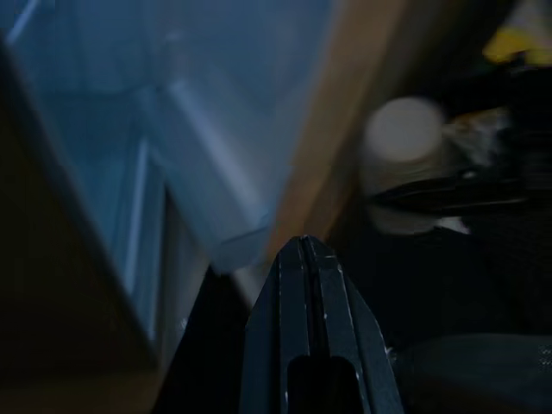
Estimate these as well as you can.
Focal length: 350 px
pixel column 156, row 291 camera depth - 63 centimetres
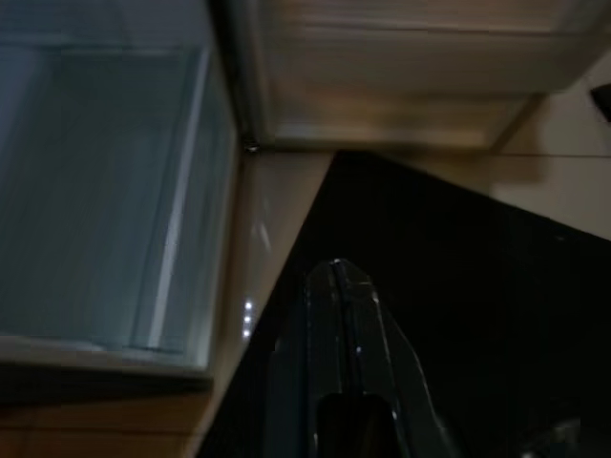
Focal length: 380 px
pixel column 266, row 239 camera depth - 72 centimetres
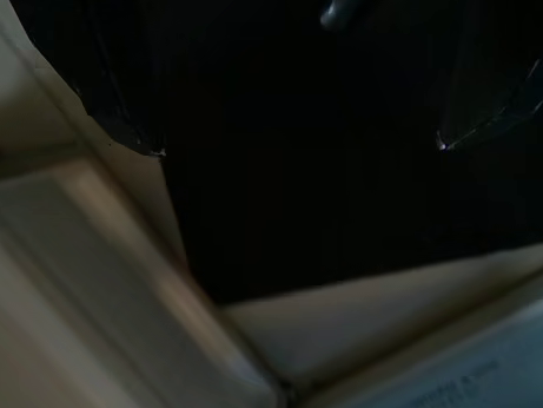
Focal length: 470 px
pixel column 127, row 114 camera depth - 9 centimetres
